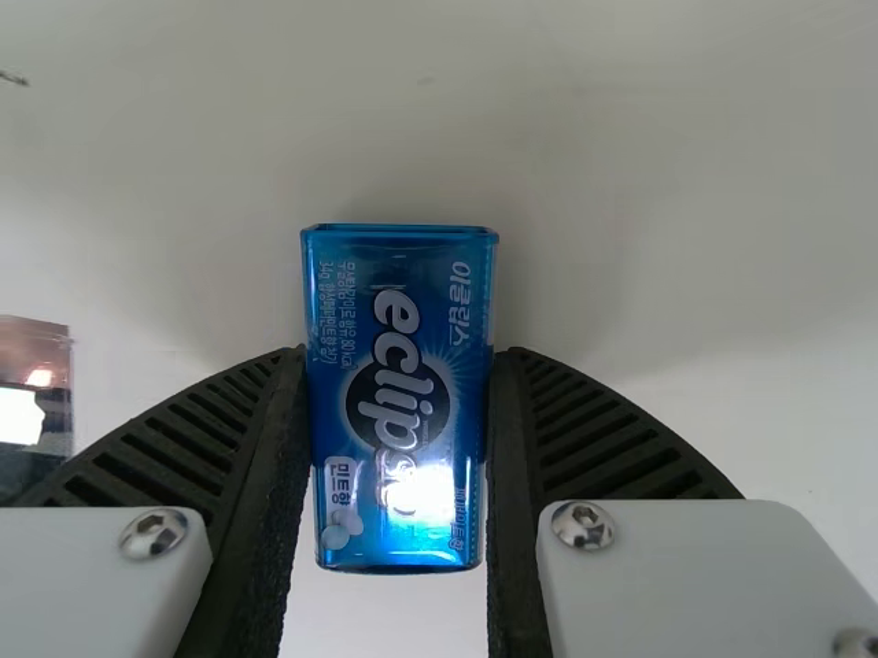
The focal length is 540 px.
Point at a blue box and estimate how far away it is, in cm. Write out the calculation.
Position in the image: (398, 295)
Endpoints: (393, 571), (400, 226)
Size in pixels = √((400 − 393)² + (571 − 226)²) = 345 px
True size ≈ 7.1 cm
Distance = focal length × true size / size in pixels = 540 × 7.1 / 345 = 11.1 cm
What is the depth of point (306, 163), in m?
0.12
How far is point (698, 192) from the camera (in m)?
0.13
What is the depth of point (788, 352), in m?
0.14
